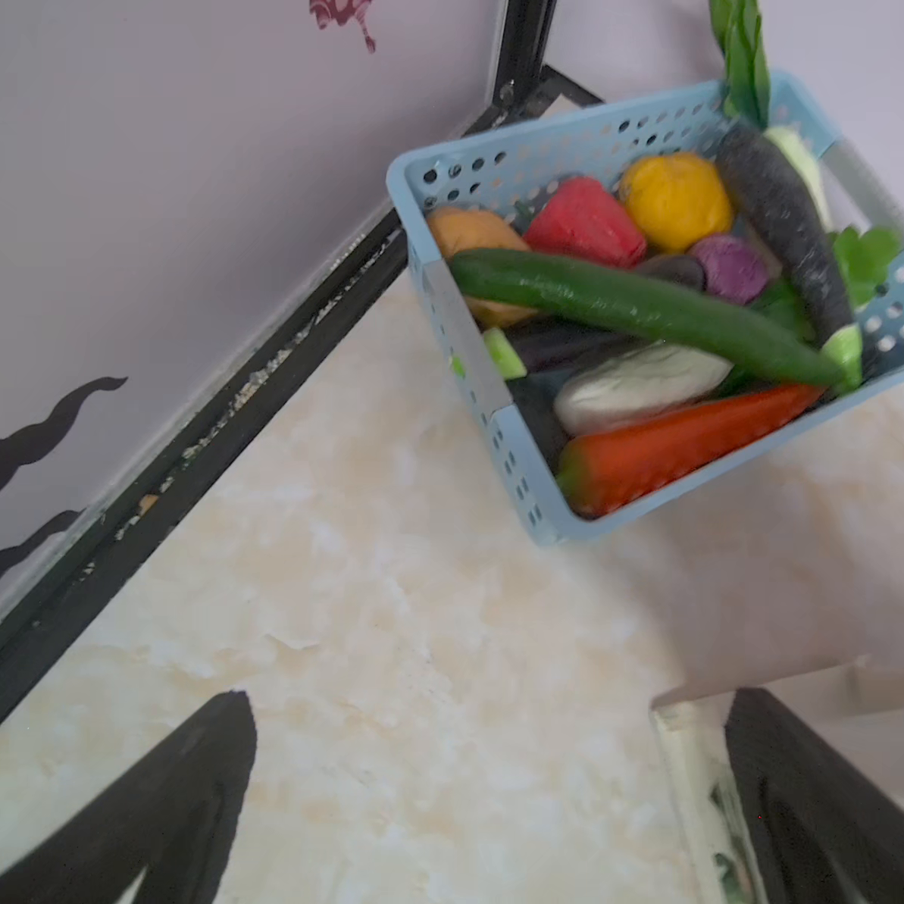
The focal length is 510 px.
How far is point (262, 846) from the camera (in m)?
0.23
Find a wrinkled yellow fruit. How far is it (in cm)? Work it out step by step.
Location: (672, 194)
Edges: (654, 156), (695, 242)
Size in the image = √((695 - 654)² + (242 - 156)²) = 95 px
Actual size ≈ 5.9 cm
Depth = focal length × actual size / size in the image = 510 × 5.9 / 95 = 31.7 cm
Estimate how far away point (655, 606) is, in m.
0.29
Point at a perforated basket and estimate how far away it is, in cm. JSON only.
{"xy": [501, 168], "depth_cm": 30.5}
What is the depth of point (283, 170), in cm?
30.2
